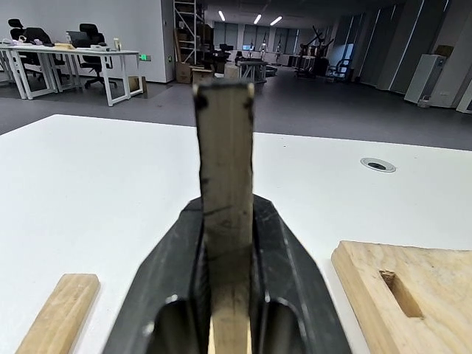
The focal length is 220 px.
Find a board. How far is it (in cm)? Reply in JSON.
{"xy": [53, 332], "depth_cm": 13.1}
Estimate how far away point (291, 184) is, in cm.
33.1
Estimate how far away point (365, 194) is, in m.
0.33
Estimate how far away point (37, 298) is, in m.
0.16
